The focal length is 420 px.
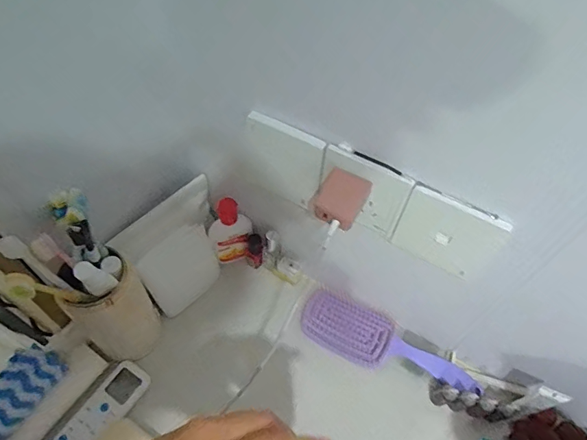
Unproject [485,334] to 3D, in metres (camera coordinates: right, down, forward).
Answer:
(0.238, 0.143, 0.531)

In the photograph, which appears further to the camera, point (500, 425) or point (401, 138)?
point (401, 138)

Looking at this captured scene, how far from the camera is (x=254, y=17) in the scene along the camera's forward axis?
1.535ft

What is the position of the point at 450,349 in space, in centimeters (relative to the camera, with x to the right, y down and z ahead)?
(20.0, 16.4, 54.2)

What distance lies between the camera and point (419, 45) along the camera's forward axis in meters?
0.627

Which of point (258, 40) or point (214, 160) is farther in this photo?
point (214, 160)

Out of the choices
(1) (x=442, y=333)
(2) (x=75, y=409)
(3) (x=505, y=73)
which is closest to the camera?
(2) (x=75, y=409)

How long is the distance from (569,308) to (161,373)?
48.3 centimetres

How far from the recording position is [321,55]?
1.885 ft

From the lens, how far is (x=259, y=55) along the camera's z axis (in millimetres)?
511

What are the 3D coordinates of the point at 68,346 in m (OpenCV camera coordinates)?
(-0.278, 0.156, 0.512)

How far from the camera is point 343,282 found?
1.824ft

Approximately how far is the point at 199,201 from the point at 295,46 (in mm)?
235

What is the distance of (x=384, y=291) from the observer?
55.0 cm

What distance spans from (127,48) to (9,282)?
1.371m

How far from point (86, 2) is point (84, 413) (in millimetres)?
429

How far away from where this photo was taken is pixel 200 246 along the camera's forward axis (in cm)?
56.3

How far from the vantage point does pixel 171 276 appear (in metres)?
0.553

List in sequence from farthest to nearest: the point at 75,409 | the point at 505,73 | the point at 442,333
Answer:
the point at 505,73
the point at 442,333
the point at 75,409

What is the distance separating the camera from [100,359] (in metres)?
0.513

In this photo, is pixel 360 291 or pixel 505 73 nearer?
pixel 360 291

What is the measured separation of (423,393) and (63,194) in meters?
0.459

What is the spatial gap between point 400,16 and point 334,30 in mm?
108
